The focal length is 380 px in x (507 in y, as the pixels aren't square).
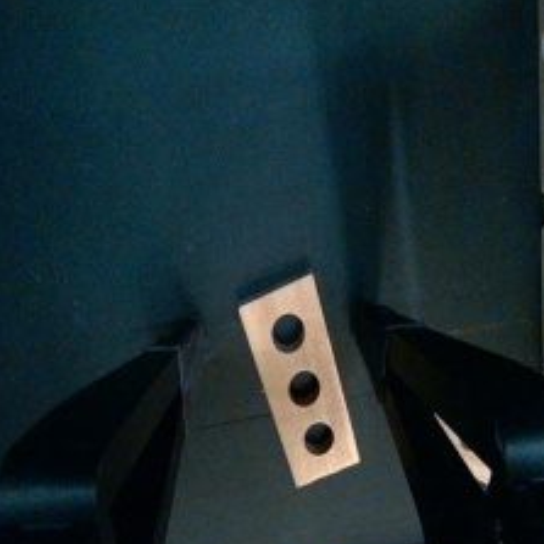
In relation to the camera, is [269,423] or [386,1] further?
[269,423]

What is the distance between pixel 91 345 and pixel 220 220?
64mm

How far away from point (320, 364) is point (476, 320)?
0.06 m

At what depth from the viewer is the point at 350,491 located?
6.63 inches

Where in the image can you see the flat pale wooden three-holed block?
(293,384)

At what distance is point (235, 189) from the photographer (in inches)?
5.10

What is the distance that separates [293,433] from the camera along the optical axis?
6.14 inches

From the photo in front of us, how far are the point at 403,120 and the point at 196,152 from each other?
6.8 centimetres

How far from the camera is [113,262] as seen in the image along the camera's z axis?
0.451 feet

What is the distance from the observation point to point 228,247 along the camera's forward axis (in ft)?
0.45

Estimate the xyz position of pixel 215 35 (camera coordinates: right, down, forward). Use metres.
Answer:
(-0.017, -0.055, 0.116)

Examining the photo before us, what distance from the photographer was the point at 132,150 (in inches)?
4.95

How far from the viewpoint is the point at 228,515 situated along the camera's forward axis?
0.17 meters

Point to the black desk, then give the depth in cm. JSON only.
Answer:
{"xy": [130, 174], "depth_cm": 12.8}

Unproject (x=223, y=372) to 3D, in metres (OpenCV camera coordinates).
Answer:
(-0.019, 0.030, 0.152)

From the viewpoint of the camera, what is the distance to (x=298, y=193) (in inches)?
5.12

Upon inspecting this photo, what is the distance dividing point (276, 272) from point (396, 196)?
0.05 meters
